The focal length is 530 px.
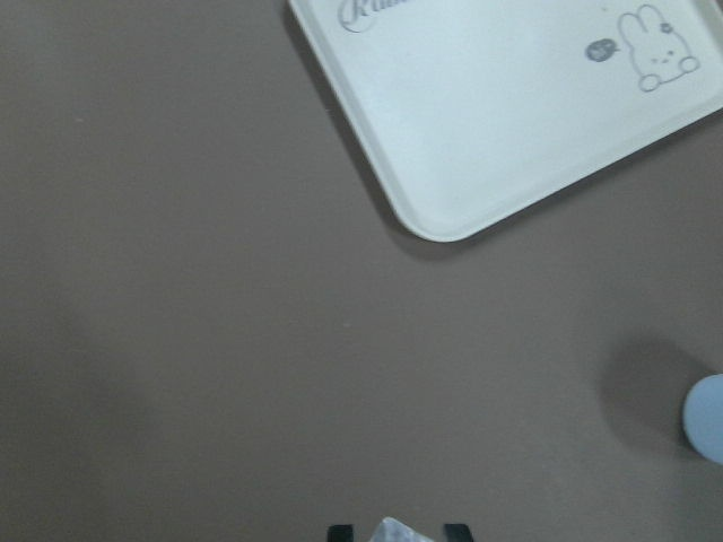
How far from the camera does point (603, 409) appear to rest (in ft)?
1.12

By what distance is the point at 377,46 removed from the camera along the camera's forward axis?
35.5 centimetres

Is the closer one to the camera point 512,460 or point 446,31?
point 512,460

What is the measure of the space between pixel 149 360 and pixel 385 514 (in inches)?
6.37

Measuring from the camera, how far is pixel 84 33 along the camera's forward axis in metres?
0.32

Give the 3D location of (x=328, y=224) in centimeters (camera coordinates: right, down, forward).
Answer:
(-2.1, -3.1, 32.9)

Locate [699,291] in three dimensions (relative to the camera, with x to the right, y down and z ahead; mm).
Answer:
(239, 13, 371)

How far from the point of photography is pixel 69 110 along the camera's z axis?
0.31 meters

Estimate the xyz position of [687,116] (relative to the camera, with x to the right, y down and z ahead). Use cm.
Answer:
(24.2, -11.7, 39.0)

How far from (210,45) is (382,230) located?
16.1 centimetres

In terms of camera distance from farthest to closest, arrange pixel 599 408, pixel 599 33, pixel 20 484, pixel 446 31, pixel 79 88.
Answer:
1. pixel 599 33
2. pixel 446 31
3. pixel 599 408
4. pixel 79 88
5. pixel 20 484

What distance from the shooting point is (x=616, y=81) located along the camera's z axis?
15.22 inches

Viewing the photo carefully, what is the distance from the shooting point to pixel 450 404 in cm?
32.4

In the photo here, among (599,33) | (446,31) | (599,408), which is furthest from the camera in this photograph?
(599,33)

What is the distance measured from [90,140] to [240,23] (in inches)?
4.76

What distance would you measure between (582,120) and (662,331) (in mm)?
158

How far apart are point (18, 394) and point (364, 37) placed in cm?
30.1

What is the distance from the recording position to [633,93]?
38.8cm

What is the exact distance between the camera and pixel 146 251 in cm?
30.6

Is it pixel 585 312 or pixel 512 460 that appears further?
pixel 585 312

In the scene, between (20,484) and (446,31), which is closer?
(20,484)

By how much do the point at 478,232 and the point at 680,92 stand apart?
0.669 ft

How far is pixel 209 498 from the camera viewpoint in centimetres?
28.9
